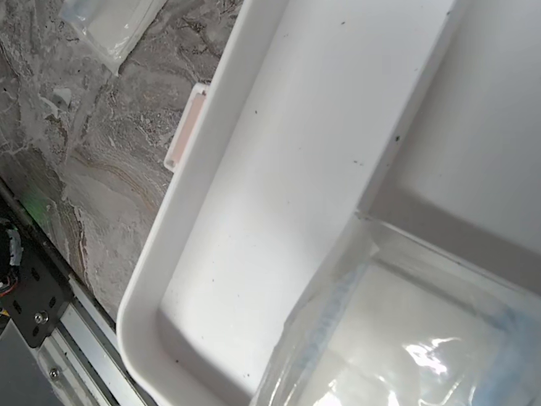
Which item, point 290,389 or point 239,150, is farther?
point 239,150

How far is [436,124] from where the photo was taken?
0.17 meters

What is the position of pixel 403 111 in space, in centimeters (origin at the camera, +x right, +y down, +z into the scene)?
(4.9, -3.2, 17.1)

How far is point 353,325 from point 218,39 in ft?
0.79

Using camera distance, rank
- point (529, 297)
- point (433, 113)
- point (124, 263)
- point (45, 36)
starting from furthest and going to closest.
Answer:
point (45, 36) > point (124, 263) > point (433, 113) > point (529, 297)

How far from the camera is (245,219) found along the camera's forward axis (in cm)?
20.2

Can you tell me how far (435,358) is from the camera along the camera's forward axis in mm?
166

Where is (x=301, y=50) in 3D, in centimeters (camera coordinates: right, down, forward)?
(1.2, -6.5, 19.9)

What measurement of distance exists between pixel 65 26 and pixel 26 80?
0.07m

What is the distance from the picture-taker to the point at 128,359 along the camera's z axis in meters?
0.19

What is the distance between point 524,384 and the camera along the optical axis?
15.2 cm

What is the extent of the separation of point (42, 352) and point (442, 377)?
1.176 ft

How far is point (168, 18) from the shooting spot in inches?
13.90

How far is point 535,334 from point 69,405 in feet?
1.19

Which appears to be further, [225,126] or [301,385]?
[225,126]

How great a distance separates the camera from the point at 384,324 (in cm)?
17.3

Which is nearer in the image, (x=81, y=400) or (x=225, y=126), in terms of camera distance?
(x=225, y=126)

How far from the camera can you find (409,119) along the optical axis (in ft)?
0.58

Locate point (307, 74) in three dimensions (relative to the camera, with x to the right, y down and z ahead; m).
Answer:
(0.015, -0.054, 0.196)

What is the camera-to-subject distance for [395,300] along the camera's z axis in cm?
17.3

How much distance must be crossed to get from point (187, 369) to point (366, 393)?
86 millimetres

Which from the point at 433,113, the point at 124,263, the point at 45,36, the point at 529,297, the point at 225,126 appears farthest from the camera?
the point at 45,36

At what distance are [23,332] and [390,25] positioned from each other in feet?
1.29
